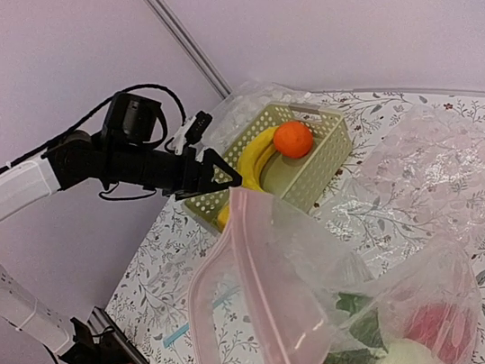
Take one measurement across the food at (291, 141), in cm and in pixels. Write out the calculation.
Physical size ≈ 7.0 cm
Edge pixels: (280, 153), (306, 127)
Size in the image = √((306 − 280)² + (153 − 127)²) = 37 px
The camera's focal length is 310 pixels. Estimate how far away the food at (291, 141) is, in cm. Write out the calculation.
Distance from the camera = focal length × physical size ÷ size in the image = 310 × 7.0 ÷ 37 = 58.6 cm
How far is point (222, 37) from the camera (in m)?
0.703
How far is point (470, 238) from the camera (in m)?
0.367
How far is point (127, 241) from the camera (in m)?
0.742
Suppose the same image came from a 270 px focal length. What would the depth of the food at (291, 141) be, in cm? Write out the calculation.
Distance from the camera = focal length × physical size ÷ size in the image = 270 × 7.0 ÷ 37 = 51.1 cm
